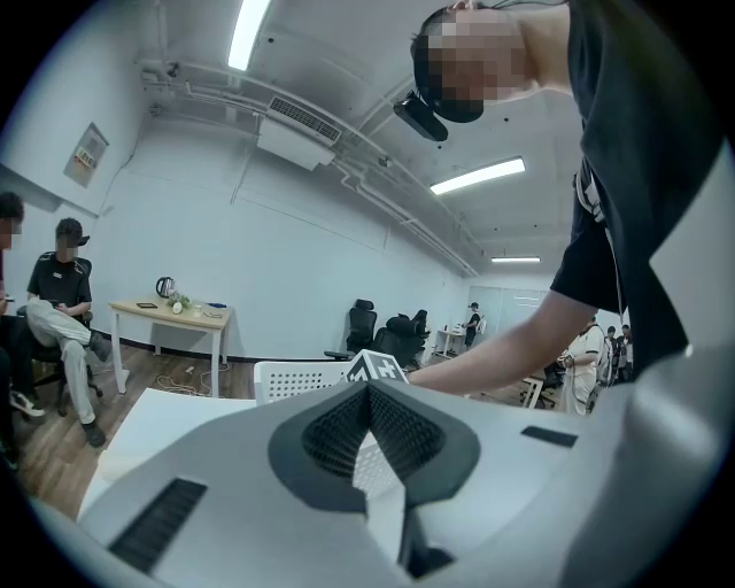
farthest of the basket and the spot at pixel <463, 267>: The spot at pixel <463, 267>
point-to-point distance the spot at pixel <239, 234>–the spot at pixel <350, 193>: 1.99 metres
